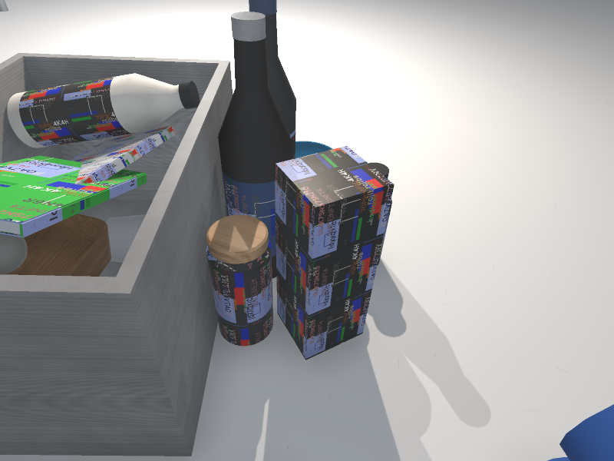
Depth of the point at (x=430, y=358) from the viewer, in metres? ~0.443 m.
I'd like to know which is nearer the camera: the bottle near (x=252, y=130) or the book near (x=52, y=193). The book.
Between the jar near (x=241, y=278) and the point at (x=552, y=56), how far is it, in metres? ~1.405 m.
Now find how far the book near (x=52, y=193) is from the point at (x=19, y=437). I need it in metres. ~0.203 m.
Need to know if the point at (x=552, y=56) is further from the camera than the jar near (x=241, y=278). Yes.
